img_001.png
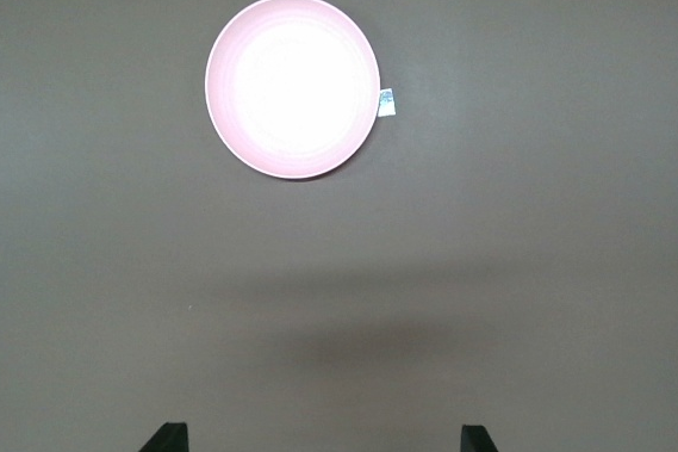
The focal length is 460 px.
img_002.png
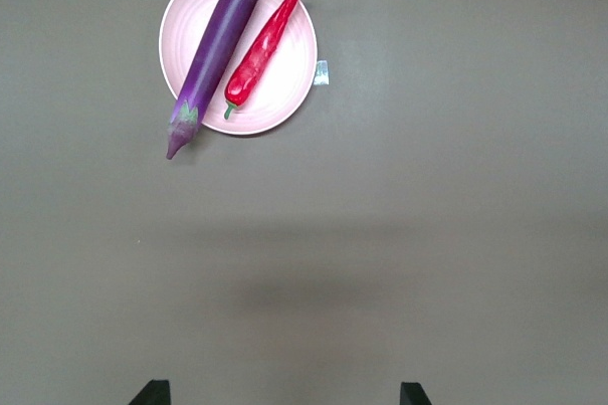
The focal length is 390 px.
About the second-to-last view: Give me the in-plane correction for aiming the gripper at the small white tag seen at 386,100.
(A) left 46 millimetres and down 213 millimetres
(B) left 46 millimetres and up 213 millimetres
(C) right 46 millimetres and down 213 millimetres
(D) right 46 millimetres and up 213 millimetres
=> D
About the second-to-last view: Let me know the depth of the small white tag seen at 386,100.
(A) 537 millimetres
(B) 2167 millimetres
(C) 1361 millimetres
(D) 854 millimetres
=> A
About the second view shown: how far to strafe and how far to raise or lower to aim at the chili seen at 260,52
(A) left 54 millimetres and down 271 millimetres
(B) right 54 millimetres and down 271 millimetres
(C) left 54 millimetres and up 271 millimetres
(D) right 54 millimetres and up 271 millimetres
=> C
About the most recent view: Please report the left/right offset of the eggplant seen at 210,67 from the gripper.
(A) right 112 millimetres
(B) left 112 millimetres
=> B
